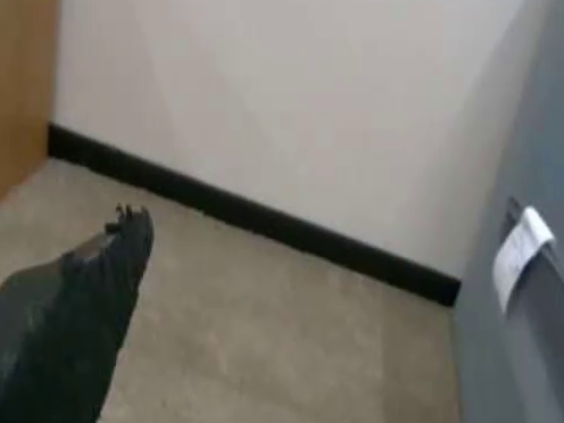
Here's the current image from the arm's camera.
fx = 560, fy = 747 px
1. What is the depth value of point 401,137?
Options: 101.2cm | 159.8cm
101.2cm
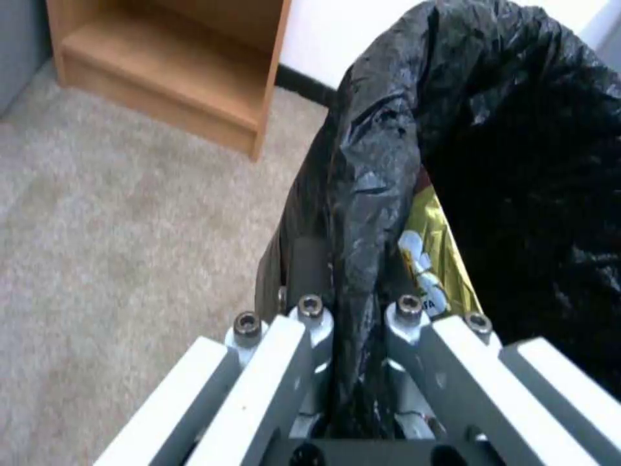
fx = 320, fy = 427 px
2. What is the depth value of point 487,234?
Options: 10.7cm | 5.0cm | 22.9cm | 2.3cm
22.9cm
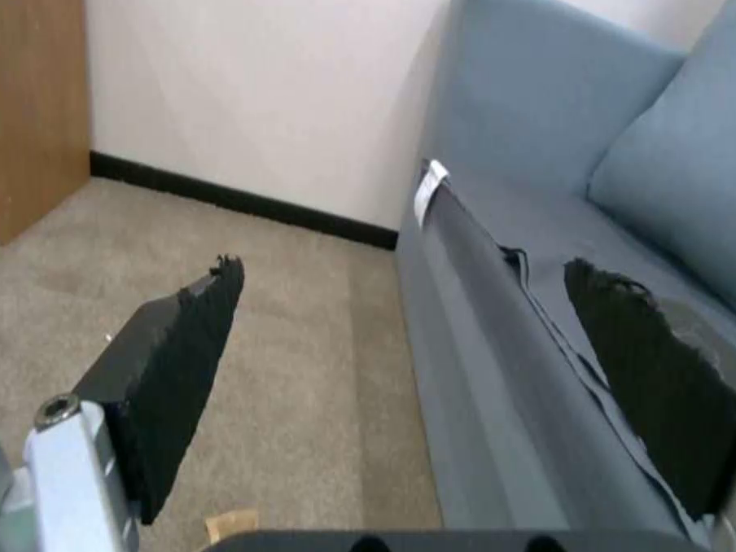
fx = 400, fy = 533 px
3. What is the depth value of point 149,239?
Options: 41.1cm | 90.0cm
90.0cm
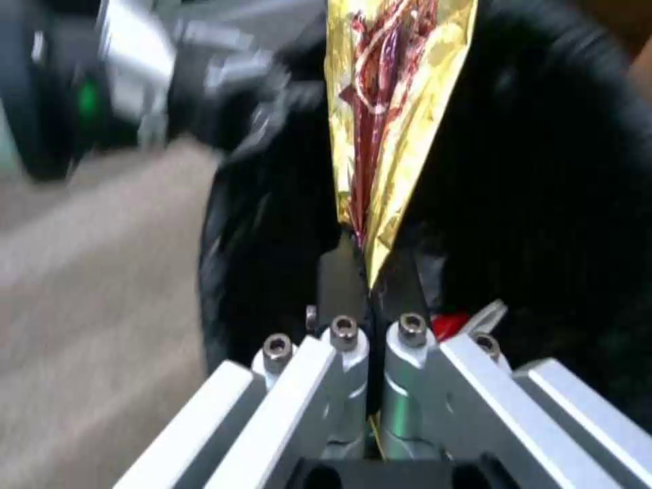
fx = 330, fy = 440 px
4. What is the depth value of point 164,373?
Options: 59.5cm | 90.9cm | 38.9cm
59.5cm
